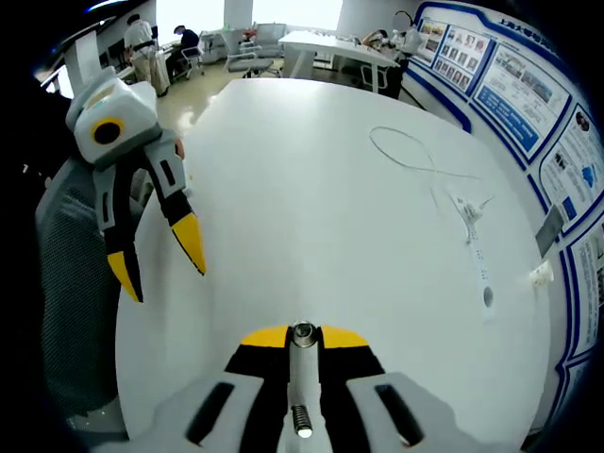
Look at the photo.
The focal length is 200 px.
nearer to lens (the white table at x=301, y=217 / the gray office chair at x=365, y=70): The white table
